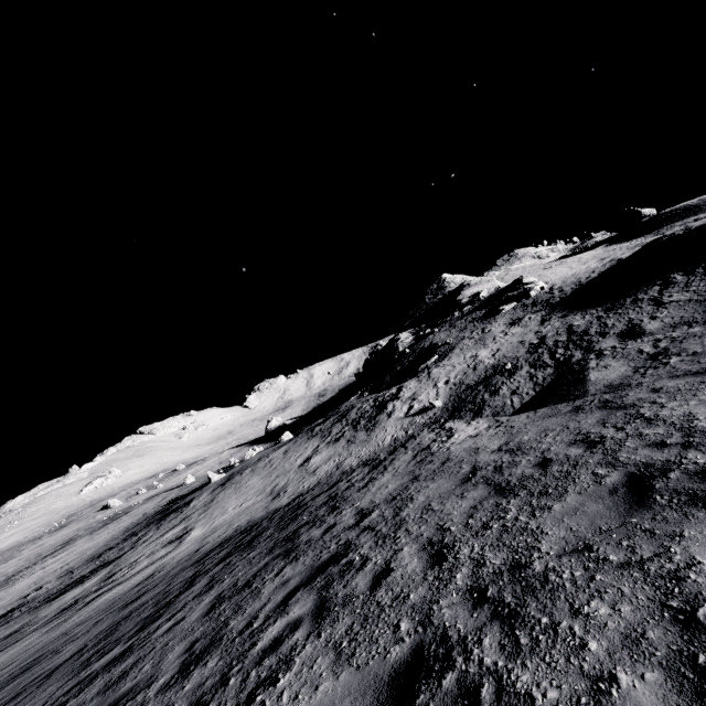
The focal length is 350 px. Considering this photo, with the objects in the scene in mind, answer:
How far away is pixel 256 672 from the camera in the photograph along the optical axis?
4.98m

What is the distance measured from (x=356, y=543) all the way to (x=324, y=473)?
38.0ft

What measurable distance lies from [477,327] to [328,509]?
33275 mm

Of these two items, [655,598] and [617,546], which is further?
[617,546]

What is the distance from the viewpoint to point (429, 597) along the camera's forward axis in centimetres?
485

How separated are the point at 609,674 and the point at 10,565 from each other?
60415 mm

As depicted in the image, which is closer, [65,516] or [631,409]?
[631,409]

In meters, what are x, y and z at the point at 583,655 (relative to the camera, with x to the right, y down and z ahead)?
(2.00, 2.63, 3.07)

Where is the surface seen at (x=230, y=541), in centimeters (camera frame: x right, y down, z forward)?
(-511, 781, 1466)

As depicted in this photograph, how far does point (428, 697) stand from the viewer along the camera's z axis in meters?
3.37

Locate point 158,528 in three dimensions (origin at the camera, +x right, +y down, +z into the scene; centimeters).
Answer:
(-1381, 1248, 2503)

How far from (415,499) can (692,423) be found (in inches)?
226

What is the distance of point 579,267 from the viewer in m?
43.7

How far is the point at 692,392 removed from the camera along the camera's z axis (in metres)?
7.67

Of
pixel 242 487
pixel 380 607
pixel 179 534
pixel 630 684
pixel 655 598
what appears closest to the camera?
pixel 630 684

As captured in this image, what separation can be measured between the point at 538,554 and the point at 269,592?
18.3ft

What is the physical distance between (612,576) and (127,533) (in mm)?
37104

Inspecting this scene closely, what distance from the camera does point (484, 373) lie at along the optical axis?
22500 mm

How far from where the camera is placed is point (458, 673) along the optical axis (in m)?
3.48

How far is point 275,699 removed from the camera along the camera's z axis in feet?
14.0

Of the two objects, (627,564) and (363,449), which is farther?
(363,449)

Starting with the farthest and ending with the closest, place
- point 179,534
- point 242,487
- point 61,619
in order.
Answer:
point 242,487
point 179,534
point 61,619

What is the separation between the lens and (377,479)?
42.7 feet
